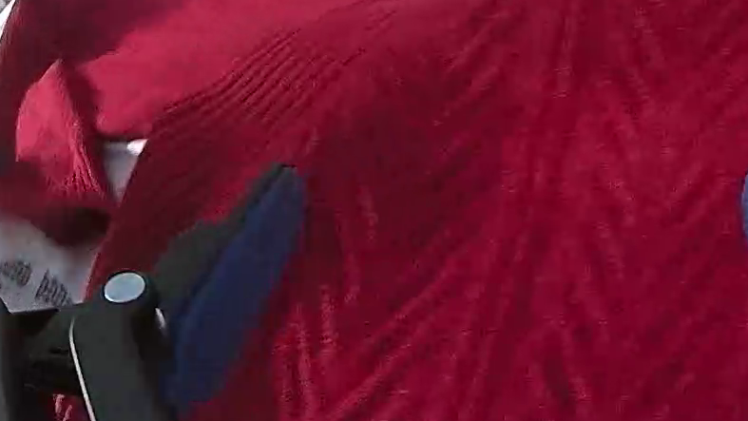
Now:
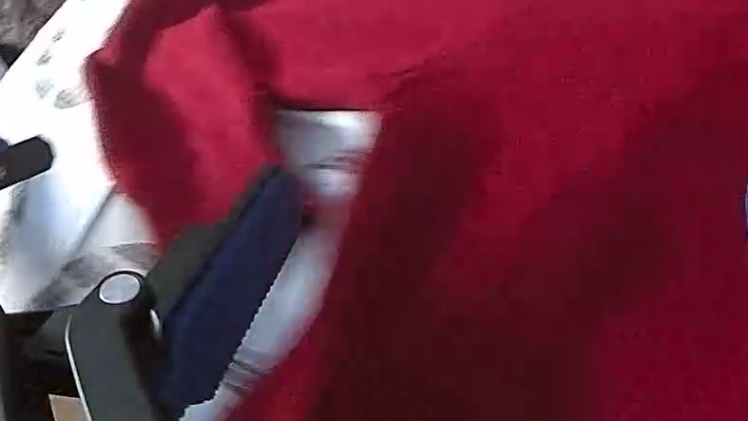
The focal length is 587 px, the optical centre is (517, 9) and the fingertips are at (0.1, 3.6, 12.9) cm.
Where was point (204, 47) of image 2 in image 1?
[49, 92]
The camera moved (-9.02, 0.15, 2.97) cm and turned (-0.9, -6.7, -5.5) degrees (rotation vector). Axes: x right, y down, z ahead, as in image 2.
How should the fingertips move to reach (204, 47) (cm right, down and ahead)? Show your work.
Match in image 1: (49, 92)
Lens distortion: too large to triangulate
Depth ≈ 26.3 cm
Right of the camera ≈ -15.6 cm
Down from the camera ≈ 1.9 cm
Offset = (right, down, depth) - fingertips = (-15.6, 1.9, 26.3) - (0.1, 3.6, 12.9) = (-15.7, -1.7, 13.4) cm
Would closing now pinch that exact spot? no
